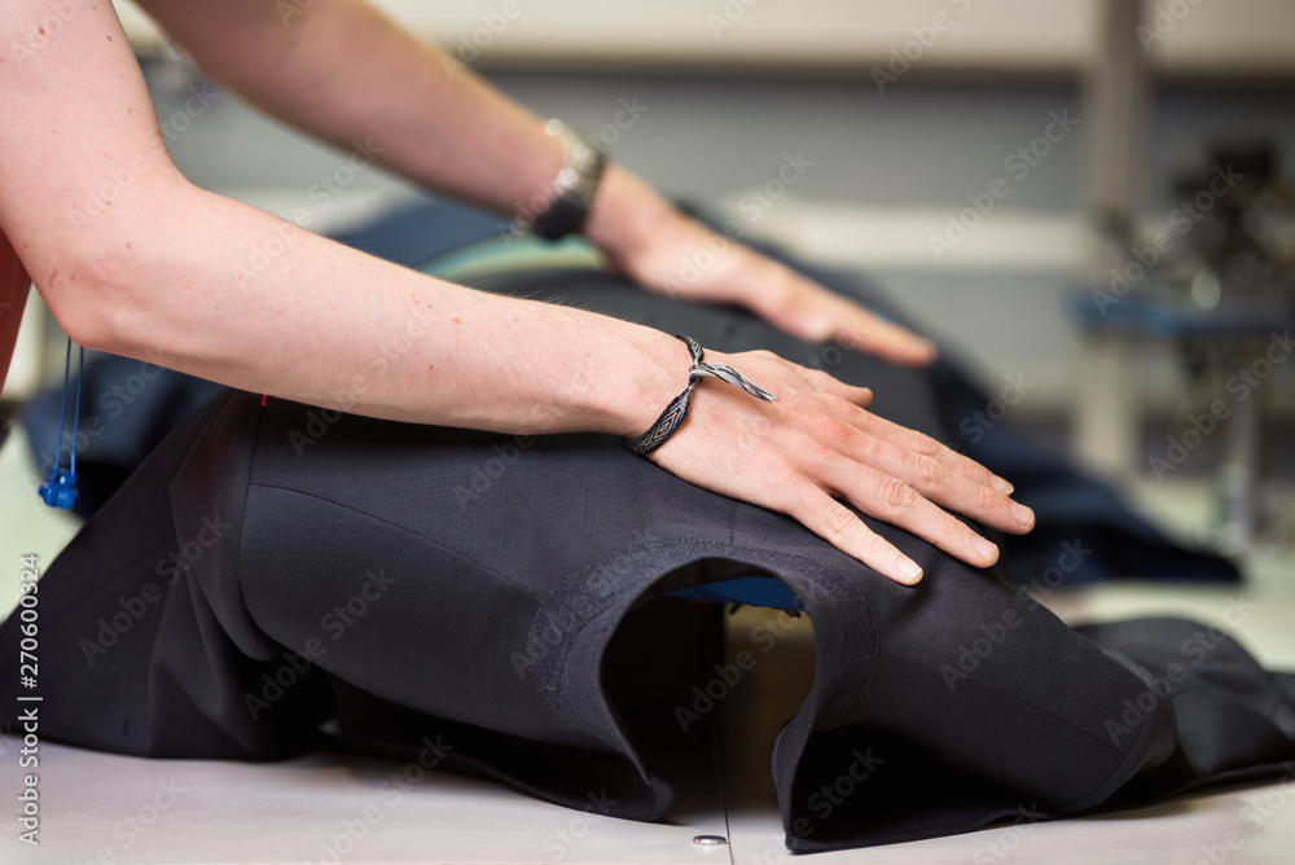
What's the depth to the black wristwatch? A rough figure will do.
112 centimeters.
